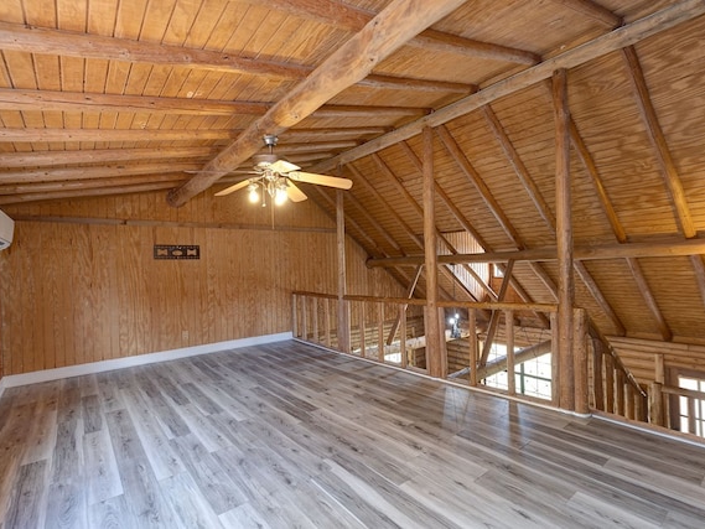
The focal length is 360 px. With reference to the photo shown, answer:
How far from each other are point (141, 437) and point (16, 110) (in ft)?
8.71

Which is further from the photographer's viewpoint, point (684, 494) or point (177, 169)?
point (177, 169)

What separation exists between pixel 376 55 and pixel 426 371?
3.52 metres

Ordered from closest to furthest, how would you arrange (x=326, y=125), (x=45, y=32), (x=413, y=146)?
(x=45, y=32), (x=326, y=125), (x=413, y=146)

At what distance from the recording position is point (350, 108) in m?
3.84

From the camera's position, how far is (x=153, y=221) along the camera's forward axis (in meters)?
5.78

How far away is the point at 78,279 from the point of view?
5191 millimetres

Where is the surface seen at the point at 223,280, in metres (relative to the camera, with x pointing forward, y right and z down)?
(6.45, -2.27, 0.29)

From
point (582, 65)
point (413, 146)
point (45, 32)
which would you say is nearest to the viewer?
point (45, 32)

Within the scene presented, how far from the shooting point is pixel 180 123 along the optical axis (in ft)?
10.6

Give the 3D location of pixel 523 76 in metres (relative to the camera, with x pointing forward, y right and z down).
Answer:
(3.55, 1.68, -1.85)

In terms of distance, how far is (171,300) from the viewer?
593 centimetres

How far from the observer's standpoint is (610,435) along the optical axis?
9.31ft

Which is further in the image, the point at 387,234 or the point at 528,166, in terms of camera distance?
the point at 387,234

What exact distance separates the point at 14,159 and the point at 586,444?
516cm

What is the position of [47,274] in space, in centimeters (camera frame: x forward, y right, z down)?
(499, -413, 14)

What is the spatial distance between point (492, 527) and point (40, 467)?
317cm

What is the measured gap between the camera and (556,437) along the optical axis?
2840mm

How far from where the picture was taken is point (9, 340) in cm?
474

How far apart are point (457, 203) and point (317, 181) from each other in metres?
3.18

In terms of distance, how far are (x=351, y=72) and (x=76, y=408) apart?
4.32 metres

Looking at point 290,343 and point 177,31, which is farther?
point 290,343

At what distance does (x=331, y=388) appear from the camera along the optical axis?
4.25 m
